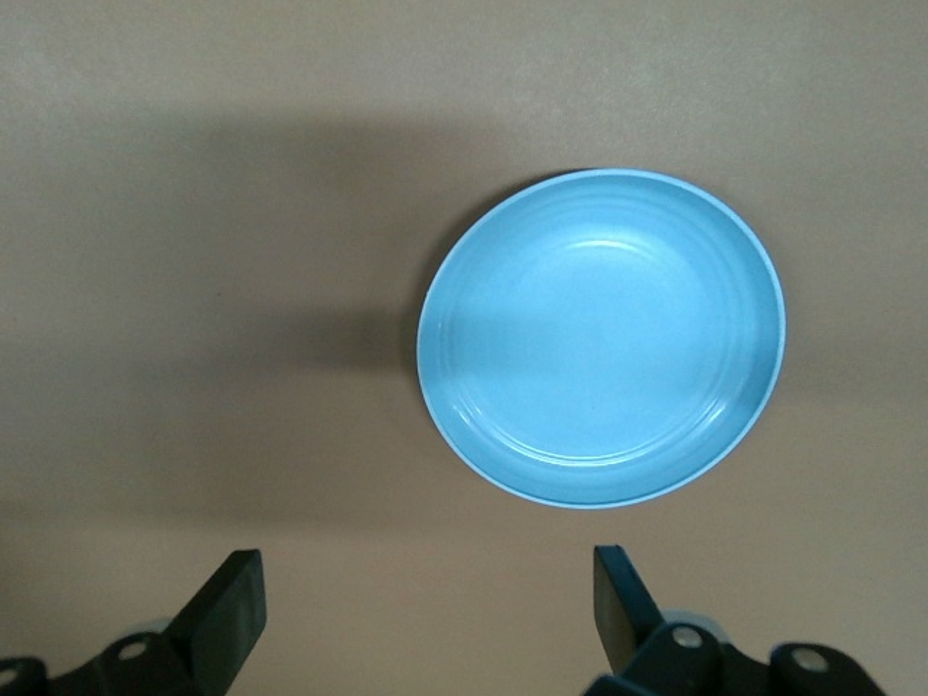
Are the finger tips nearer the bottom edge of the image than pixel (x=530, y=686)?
No.
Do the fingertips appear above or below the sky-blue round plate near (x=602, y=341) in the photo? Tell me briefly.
The fingertips appear below the sky-blue round plate near (x=602, y=341) in the photo.
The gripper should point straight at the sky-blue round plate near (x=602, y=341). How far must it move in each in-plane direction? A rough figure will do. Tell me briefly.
Just 9 cm right and 5 cm up.
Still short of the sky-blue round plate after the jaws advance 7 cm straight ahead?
yes
